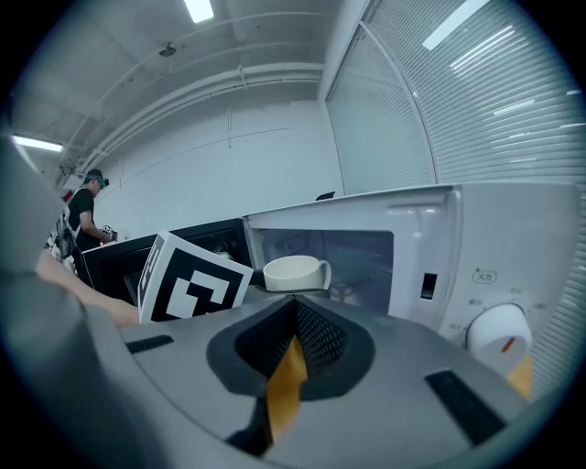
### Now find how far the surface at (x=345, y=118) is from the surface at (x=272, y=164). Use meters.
~1.10 m

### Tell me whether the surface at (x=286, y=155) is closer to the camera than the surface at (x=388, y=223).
no

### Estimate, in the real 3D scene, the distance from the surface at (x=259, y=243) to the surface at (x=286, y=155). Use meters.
I get 1.85 m.

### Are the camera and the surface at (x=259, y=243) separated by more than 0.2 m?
yes

